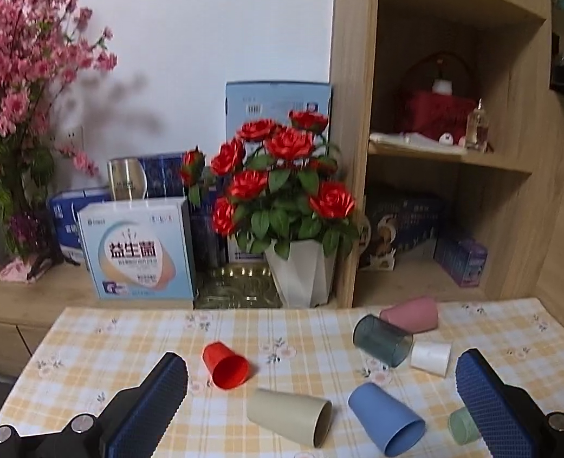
distance from camera to the dark teal cup at (x=382, y=340): 53.4cm
depth diff the red rose pot at (x=290, y=223) - the blue cup at (x=386, y=419): 23.3cm
depth reading for the beige cup at (x=290, y=416): 38.5cm
estimated depth of the white cup at (x=432, y=357): 49.2cm
the pink cup at (x=410, y=315) camera distance: 59.9cm
